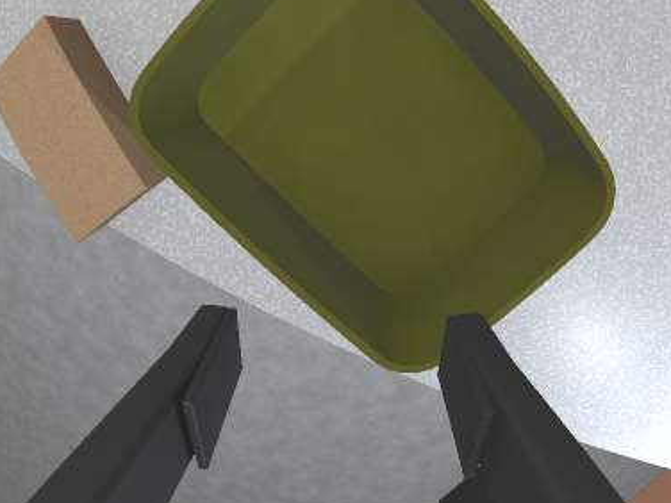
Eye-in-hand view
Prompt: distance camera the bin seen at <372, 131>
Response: approximately 258 mm

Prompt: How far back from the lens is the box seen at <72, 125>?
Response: approximately 225 mm

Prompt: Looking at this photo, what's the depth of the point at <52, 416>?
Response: approximately 1386 mm

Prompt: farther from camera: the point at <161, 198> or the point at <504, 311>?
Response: the point at <161, 198>

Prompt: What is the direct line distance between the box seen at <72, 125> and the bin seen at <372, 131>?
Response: approximately 188 mm

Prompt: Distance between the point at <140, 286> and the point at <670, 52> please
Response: approximately 1202 mm

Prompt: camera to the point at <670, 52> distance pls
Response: approximately 223 mm

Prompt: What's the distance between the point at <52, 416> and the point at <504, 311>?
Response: approximately 1797 mm

